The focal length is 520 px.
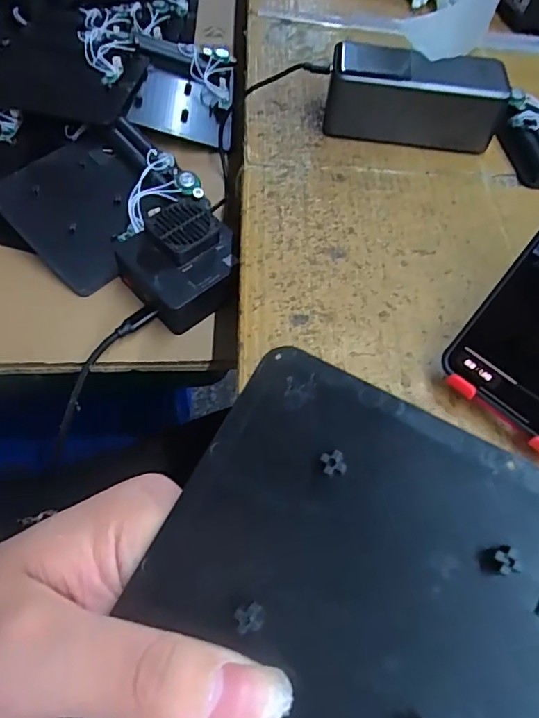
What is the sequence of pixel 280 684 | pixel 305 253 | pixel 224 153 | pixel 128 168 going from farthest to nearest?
pixel 224 153, pixel 128 168, pixel 305 253, pixel 280 684

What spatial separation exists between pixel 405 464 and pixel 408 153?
343 millimetres

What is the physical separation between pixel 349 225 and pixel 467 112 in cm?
13.1

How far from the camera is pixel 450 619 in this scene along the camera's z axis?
114 millimetres

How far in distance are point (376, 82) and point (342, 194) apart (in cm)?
8.5

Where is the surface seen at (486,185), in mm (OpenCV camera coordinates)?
(163, -131, 389)

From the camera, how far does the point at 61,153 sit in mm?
410

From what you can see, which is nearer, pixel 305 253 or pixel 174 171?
pixel 305 253

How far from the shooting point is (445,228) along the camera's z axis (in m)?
0.361

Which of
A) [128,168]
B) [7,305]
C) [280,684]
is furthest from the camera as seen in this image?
[128,168]

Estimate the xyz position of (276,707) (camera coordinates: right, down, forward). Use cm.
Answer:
(0.2, 7.3, 10.9)

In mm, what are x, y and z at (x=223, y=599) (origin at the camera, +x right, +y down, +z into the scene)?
(-11, 59, 126)

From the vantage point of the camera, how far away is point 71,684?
10.9cm

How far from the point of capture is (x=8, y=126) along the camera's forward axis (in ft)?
1.355

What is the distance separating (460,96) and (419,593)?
36.7 cm

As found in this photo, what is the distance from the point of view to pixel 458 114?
0.383 m

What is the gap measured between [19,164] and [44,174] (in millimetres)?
31

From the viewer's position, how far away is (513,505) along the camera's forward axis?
11.9cm

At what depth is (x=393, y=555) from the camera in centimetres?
12.0

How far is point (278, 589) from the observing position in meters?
0.123

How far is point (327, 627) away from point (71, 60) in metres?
0.513

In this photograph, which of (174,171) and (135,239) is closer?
(135,239)

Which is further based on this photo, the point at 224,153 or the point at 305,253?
the point at 224,153
